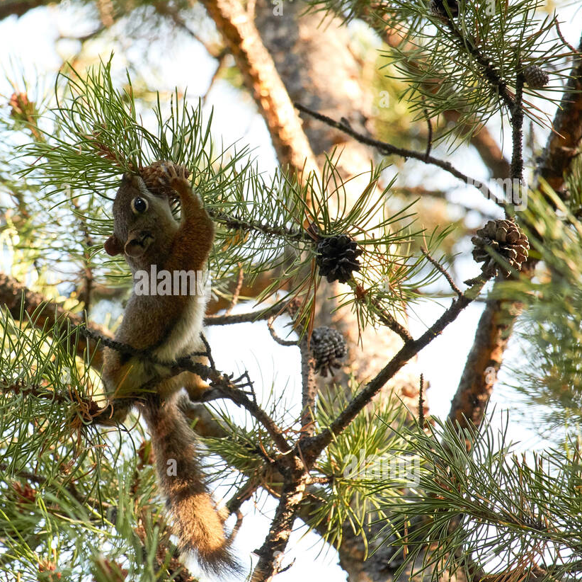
**Find the distance between the squirrel and the camera.
(A) 1706 millimeters (B) 778 millimeters**
B

**Relative to the small pine cone located at (500, 247), how far back does the surface at (491, 93) sit?
(A) 47 millimeters (B) 23 millimeters (C) 98 millimeters**
C

**distance from camera to the surface at (520, 510)?
(A) 553 millimeters (B) 989 millimeters**
A

